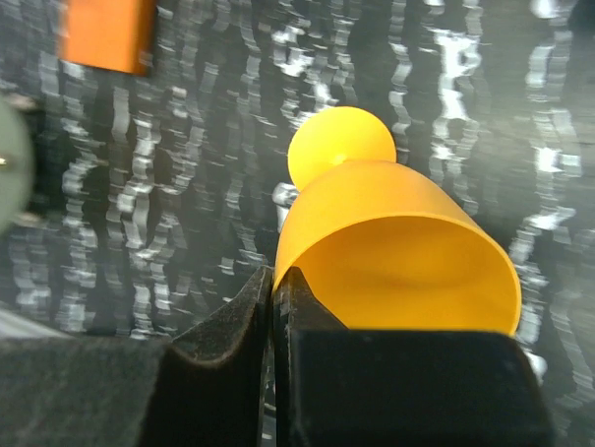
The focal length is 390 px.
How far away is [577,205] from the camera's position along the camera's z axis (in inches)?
9.55

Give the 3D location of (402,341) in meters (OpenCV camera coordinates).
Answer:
(0.009, 0.010, 0.034)

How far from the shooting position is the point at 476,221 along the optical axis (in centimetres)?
27.2

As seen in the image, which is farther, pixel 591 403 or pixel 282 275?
pixel 591 403

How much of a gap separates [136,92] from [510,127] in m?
0.370

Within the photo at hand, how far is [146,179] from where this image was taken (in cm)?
42.7

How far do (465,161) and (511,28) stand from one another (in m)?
0.089

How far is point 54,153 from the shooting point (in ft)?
1.663

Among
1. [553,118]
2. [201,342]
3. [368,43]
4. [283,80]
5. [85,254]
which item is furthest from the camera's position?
[85,254]

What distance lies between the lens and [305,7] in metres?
0.321

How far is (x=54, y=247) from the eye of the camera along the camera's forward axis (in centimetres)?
52.6

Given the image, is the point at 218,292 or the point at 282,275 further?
the point at 218,292

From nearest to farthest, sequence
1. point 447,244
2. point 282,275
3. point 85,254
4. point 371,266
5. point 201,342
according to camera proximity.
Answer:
1. point 201,342
2. point 282,275
3. point 447,244
4. point 371,266
5. point 85,254

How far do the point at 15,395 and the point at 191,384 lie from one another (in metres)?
0.017

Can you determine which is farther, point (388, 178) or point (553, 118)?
point (553, 118)

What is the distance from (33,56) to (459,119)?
544mm

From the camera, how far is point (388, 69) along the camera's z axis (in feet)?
0.959

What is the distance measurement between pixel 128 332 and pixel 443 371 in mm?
499

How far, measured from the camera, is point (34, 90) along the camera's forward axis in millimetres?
517

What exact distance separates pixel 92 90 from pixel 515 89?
0.444 meters

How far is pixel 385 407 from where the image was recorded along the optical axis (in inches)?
1.19

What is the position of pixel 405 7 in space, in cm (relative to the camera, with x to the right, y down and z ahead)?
(7.9, -15.8, 28.3)

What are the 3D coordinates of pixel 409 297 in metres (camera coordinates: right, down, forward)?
(0.048, 0.032, 0.164)
